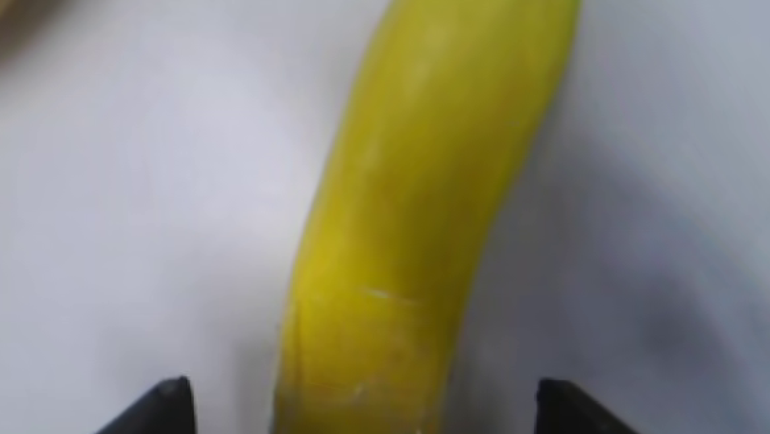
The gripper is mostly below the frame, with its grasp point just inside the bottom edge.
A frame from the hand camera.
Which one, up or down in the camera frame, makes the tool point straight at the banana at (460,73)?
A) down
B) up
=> B
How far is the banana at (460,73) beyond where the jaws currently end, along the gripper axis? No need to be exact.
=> 9 mm
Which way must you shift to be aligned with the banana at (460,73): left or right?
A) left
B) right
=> B
